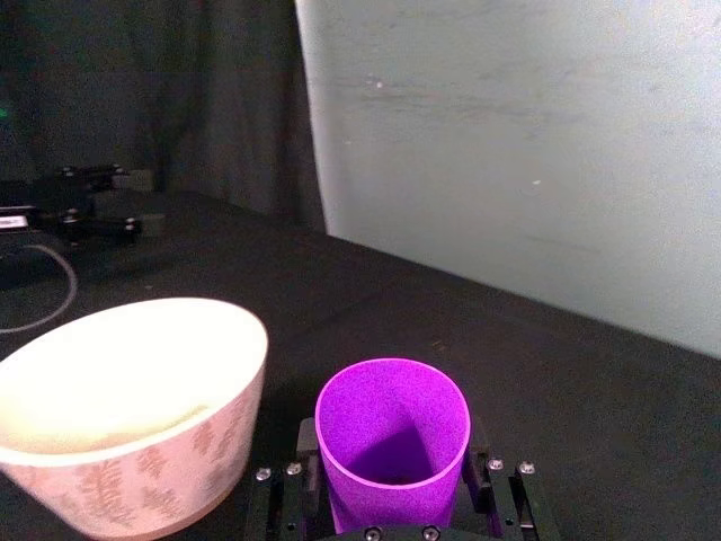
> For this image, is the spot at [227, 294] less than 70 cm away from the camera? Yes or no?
yes
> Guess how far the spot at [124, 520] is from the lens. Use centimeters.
Depth: 19.1 cm.
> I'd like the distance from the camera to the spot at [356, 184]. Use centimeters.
The depth is 94.5 cm.
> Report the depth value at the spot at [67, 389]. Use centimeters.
Maybe 24.8 cm.
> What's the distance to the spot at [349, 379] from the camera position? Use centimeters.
16.1 cm, roughly.
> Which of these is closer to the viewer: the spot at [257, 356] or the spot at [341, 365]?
The spot at [257, 356] is closest.
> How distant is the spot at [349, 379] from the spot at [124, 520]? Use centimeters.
The distance is about 12.4 cm.
